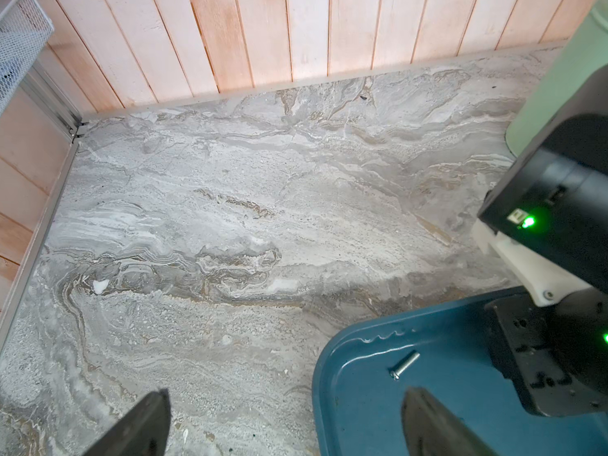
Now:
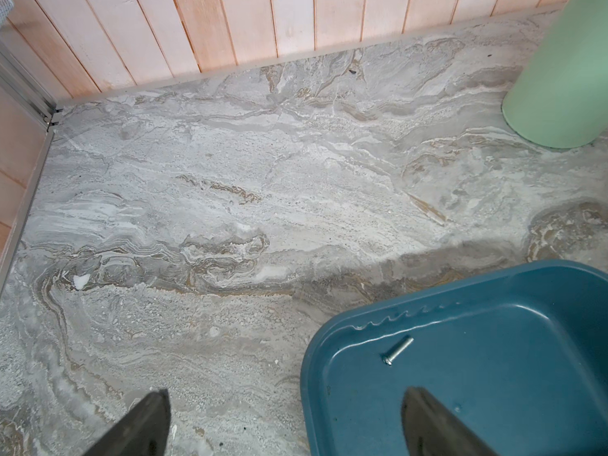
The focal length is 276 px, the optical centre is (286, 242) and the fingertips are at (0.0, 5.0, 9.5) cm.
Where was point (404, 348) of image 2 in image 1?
[411, 362]
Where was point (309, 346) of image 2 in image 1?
[320, 357]
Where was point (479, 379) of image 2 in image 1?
[483, 395]
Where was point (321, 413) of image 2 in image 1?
[328, 423]
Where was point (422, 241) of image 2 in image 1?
[428, 260]
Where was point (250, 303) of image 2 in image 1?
[262, 313]
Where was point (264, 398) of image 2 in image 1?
[274, 406]
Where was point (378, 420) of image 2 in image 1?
[384, 431]
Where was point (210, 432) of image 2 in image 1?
[220, 437]
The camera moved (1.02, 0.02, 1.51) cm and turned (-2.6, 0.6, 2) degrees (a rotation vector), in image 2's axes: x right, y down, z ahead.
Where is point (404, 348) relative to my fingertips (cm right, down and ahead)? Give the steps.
Same point in image 1: (411, 362)
Lens distortion: small
Corrected for the turn = (411, 362) rotated by (2.6, -0.6, -2) degrees = (409, 343)
Parallax in x = 409 − 404 = 5 px, too small to triangulate
Estimated depth ≈ 24.9 cm
Right of the camera ≈ 10.7 cm
Down from the camera ≈ 8.9 cm
Offset = (right, down, depth) − fingertips = (10.7, 8.9, 24.9) − (0.0, 5.0, 9.5) = (10.7, 3.9, 15.4) cm
Between the fingers? no
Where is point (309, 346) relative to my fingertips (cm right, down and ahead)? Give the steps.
Same point in image 1: (320, 357)
Lens distortion: small
Corrected for the turn = (320, 357) rotated by (2.6, -0.6, -2) degrees = (320, 341)
Parallax in x = 320 − 309 = 11 px
Pixels from centre = 320 − 286 = 34 px
Depth = (focal length × move right − pixels from centre × move ahead) ÷ parallax = (276 × 1.02 − 34 × 1.51) ÷ 11 = (281.52 − 51.34) ÷ 11 = 230.18 ÷ 11 = 20.9 cm
Right of the camera ≈ 1.8 cm
Down from the camera ≈ 7.4 cm
Offset = (right, down, depth) − fingertips = (1.8, 7.4, 20.9) − (0.0, 5.0, 9.5) = (1.8, 2.4, 11.4) cm
Between the fingers? no
